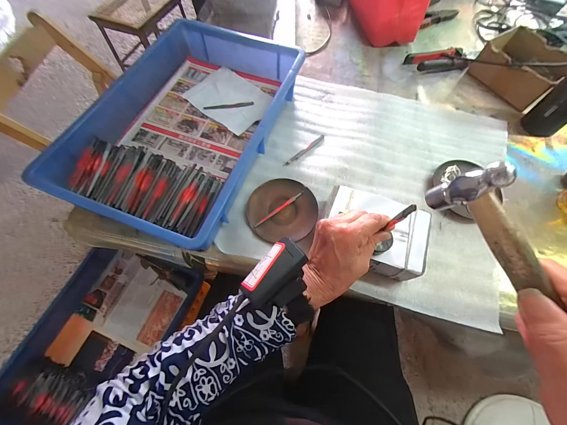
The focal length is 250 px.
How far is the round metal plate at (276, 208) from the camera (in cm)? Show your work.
Edge pixels: (244, 211), (318, 211)
True span ≈ 12.3 cm
Span in pixels = 318 - 244 = 74 px
Depth = focal length * true span / span in pixels = 250 * 12.3 / 74 = 41.6 cm
